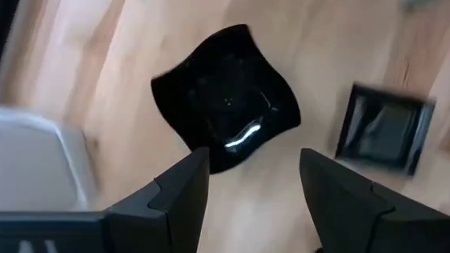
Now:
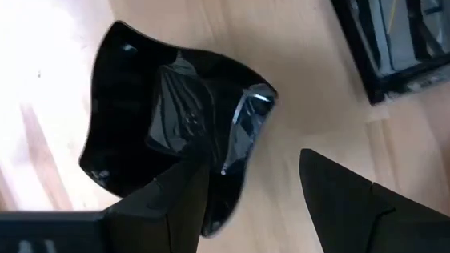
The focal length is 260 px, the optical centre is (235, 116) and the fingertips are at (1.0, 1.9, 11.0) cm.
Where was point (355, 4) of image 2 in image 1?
[356, 112]
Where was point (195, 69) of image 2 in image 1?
[254, 74]
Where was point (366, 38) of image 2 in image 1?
[352, 128]
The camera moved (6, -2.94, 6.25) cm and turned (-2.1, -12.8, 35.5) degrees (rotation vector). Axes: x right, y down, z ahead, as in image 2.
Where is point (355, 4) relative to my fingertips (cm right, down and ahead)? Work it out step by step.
Match in image 1: (356, 112)
Lens distortion: small
With the camera's turn undone = (356, 112) rotated by (2.1, 12.8, -35.5) degrees = (400, 3)
Disparity in x = 400 − 355 = 45 px
Pixels from centre = 400 − 235 = 165 px
Depth = (focal length × move right − pixels from centre × move ahead) / disparity = (260 × 6 − 165 × 6.25) / 45 = (1560 − 1031.25) / 45 = 528.75 / 45 = 11.8 cm
Right of the camera = (x − centre x) × depth / focal length = (355 − 235) × 11.8 / 260 = 5.4 cm
Down from the camera = (y − centre y) × depth / focal length = (4 − 116) × 11.8 / 260 = -5.1 cm
Offset = (right, down, depth) − fingertips = (5.4, -5.1, 11.8) − (1.0, 1.9, 11.0) = (4.4, -7.0, 0.8) cm
Between the fingers? no
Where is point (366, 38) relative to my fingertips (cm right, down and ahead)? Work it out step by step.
Match in image 1: (352, 128)
Lens distortion: small
With the camera's turn undone = (352, 128) rotated by (2.1, 12.8, -35.5) degrees = (407, 21)
Disparity in x = 407 − 366 = 41 px
Pixels from centre = 407 − 235 = 172 px
Depth = (focal length × move right − pixels from centre × move ahead) / disparity = (260 × 6 − 172 × 6.25) / 41 = (1560 − 1075) / 41 = 485 / 41 = 11.8 cm
Right of the camera = (x − centre x) × depth / focal length = (366 − 235) × 11.8 / 260 = 5.9 cm
Down from the camera = (y − centre y) × depth / focal length = (38 − 116) × 11.8 / 260 = -3.5 cm
Offset = (right, down, depth) − fingertips = (5.9, -3.5, 11.8) − (1.0, 1.9, 11.0) = (4.9, -5.4, 0.8) cm
Between the fingers? no
